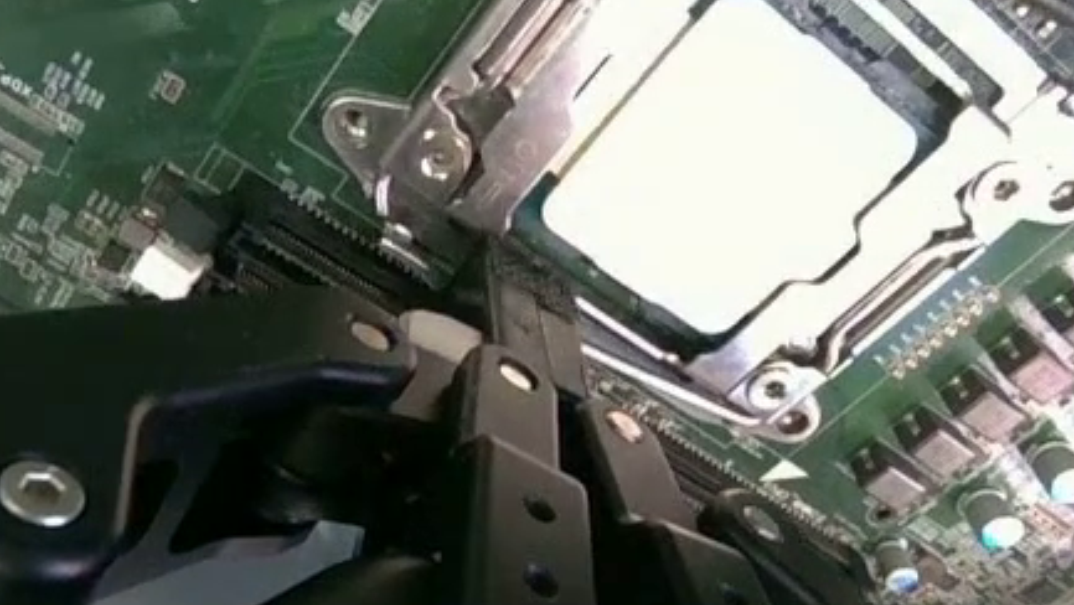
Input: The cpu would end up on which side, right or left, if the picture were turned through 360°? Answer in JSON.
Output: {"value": "right"}
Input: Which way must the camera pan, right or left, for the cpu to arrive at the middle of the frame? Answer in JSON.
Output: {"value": "right"}
